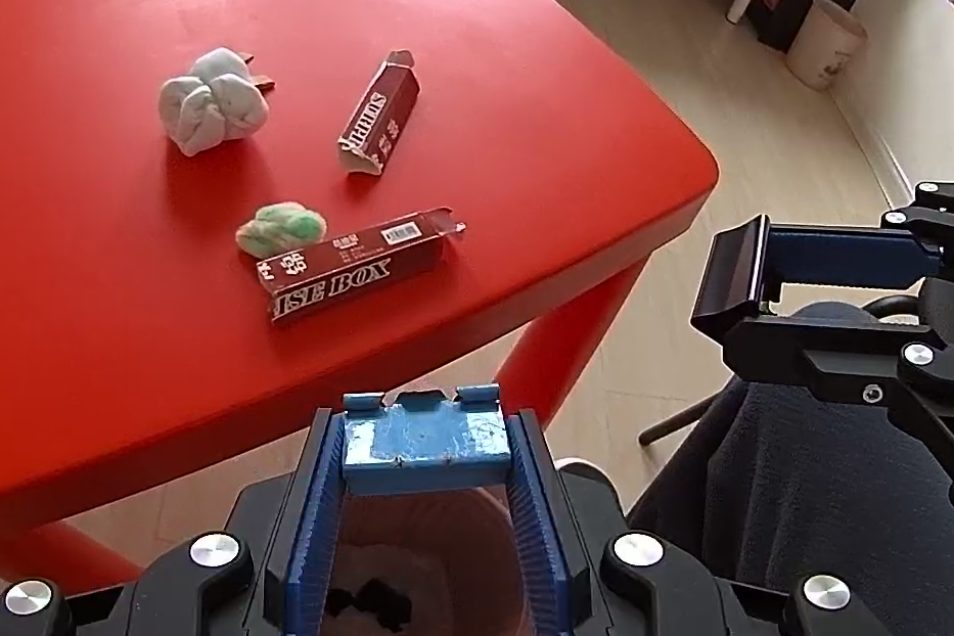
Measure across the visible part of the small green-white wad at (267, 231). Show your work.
Physical size ≈ 4.0 cm
Opposite edges: (236, 242), (320, 214)
Size in the image = √((320 − 236)² + (242 − 214)²) = 89 px
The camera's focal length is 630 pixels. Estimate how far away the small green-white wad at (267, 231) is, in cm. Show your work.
Depth = focal length × physical size ÷ size in the image = 630 × 4.0 ÷ 89 = 28.3 cm
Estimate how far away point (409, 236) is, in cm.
27.4
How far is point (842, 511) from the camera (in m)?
0.232
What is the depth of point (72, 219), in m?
0.265
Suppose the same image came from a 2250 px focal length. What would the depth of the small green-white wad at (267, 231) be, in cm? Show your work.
Depth = focal length × physical size ÷ size in the image = 2250 × 4.0 ÷ 89 = 101.1 cm
